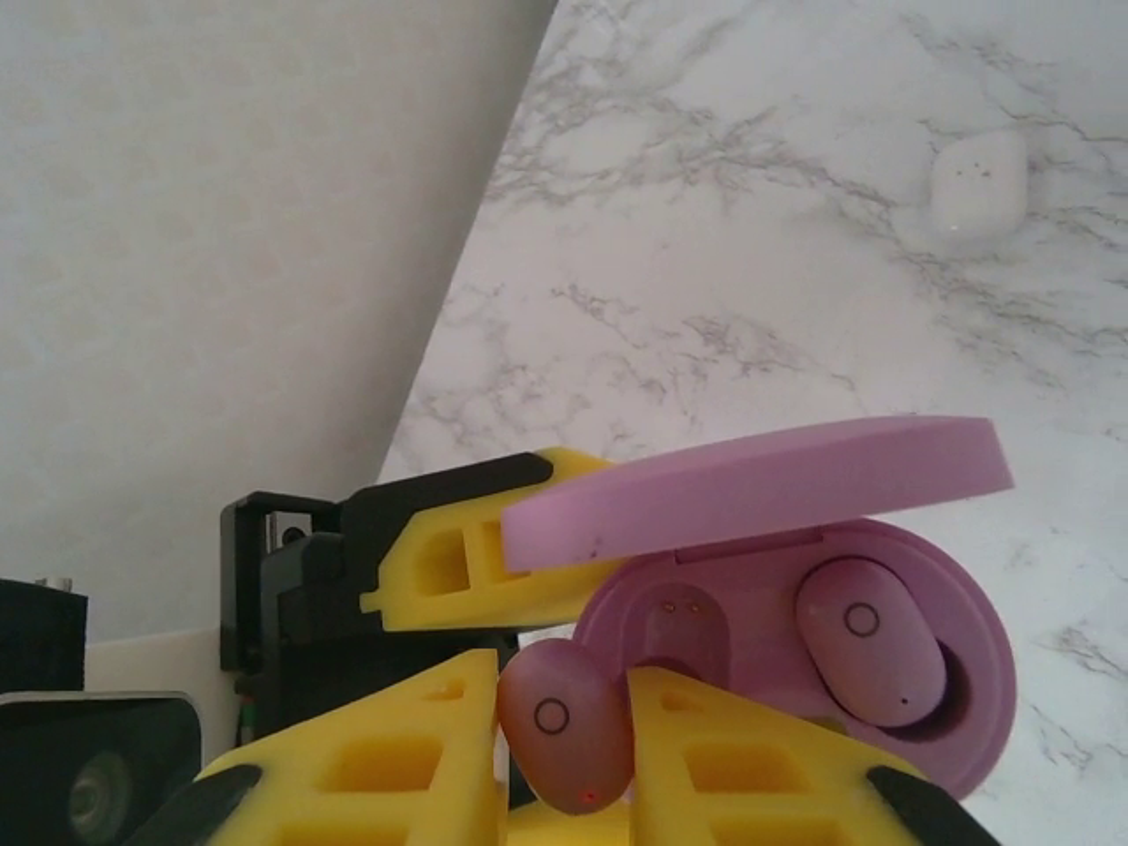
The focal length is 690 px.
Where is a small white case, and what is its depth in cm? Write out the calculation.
Location: (979, 185)
Edge pixels: (973, 137), (978, 251)
Size in pixels = √((978 − 973)² + (251 − 137)²) = 114 px
Actual size ≈ 6.1 cm
Depth = focal length × actual size ÷ size in pixels = 690 × 6.1 ÷ 114 = 36.9 cm
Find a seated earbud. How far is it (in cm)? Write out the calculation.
Location: (873, 638)
Edge pixels: (819, 670), (922, 616)
Size in pixels = √((922 − 819)² + (670 − 616)²) = 116 px
Actual size ≈ 1.5 cm
Depth = focal length × actual size ÷ size in pixels = 690 × 1.5 ÷ 116 = 8.9 cm
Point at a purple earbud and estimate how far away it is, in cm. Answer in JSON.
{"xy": [564, 719], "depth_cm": 8.0}
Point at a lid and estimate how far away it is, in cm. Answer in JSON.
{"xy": [758, 485], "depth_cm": 6.6}
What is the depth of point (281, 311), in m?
0.630
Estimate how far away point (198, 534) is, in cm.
62.8
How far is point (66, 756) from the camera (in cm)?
8.0
